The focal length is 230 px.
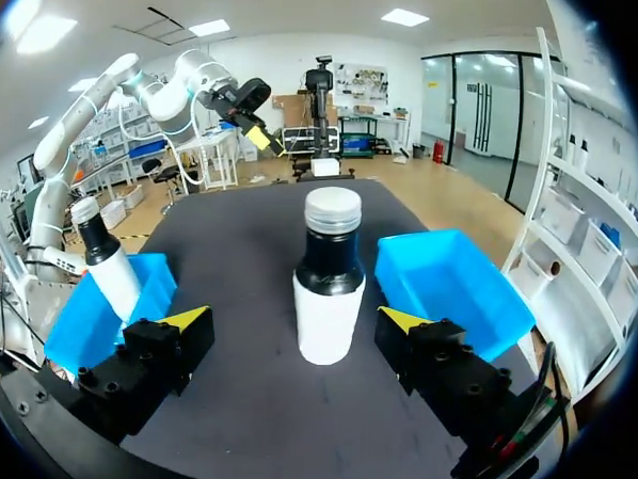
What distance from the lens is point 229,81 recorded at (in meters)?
0.36

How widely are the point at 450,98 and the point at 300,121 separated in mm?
2978

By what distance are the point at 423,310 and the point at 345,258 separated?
0.427ft

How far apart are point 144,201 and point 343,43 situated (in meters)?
4.42

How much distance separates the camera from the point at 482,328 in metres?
0.25

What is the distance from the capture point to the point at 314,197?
0.16m

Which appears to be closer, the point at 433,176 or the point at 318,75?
the point at 318,75

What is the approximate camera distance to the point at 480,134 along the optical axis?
2.76 meters

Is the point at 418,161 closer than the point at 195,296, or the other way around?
the point at 195,296

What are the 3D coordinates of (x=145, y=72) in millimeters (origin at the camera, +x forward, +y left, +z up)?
(2462, 3340, 3295)

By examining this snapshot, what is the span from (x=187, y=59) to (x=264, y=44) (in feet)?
13.29

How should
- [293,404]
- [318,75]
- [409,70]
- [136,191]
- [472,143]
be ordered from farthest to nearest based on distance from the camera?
[409,70] → [472,143] → [136,191] → [318,75] → [293,404]

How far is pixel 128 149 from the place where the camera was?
9.848 feet

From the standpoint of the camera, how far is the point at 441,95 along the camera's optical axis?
132.00 inches

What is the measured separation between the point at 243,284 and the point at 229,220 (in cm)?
23.0

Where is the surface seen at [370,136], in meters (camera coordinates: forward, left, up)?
(3.917, -1.012, 1.963)

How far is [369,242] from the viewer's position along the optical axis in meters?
0.45

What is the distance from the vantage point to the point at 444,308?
0.29 m

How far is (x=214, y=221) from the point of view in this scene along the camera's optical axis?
51.5 cm

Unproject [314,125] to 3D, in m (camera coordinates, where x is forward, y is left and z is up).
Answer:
(2.359, 0.040, 1.308)

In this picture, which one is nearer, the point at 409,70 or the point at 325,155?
the point at 325,155

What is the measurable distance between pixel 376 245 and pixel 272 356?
0.29 metres

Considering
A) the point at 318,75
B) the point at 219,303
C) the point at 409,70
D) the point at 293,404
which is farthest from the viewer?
the point at 409,70
